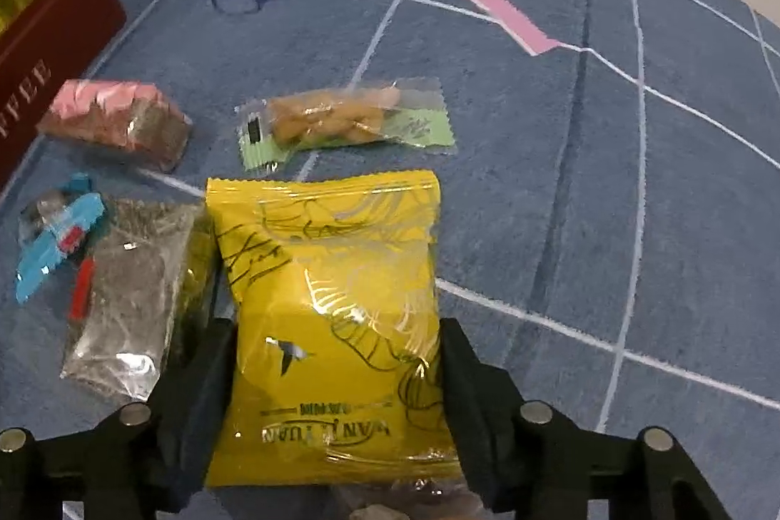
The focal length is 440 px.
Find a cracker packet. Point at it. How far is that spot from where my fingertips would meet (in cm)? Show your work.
Where the fingertips would meet: at (337, 338), depth ~ 12.9 cm
Cracker packet: at (404, 110), depth ~ 15.1 cm
Ahead = object depth - fingertip depth = 15.1 - 12.9 = 2.2 cm
Right of the fingertips ~ 2.4 cm
Down from the fingertips ~ -7.4 cm
Straight-line distance = sqrt(ahead**2 + right**2 + down**2) = sqrt(2.2**2 + 2.4**2 + (-7.4)**2) = 8.1 cm
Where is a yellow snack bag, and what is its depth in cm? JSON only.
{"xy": [337, 387], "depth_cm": 10.0}
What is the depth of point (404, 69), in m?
0.168
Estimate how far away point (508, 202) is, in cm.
14.2
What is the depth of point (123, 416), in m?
0.074
